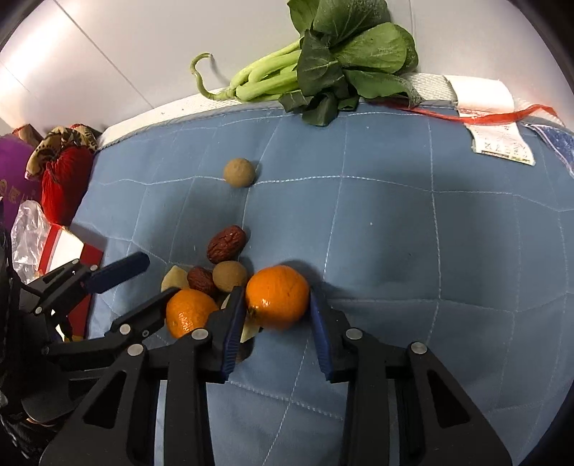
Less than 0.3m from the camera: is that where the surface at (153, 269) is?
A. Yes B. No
A

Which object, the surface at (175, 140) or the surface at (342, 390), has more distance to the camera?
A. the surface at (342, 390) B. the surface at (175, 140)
B

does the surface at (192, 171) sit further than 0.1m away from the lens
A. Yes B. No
A

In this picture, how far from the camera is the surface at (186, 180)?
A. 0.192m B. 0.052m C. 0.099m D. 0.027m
A

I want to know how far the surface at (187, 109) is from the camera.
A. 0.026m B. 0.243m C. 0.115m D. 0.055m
B

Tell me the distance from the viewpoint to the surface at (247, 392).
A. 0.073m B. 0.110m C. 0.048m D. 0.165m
B

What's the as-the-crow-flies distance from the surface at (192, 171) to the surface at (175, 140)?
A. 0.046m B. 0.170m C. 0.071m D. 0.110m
C

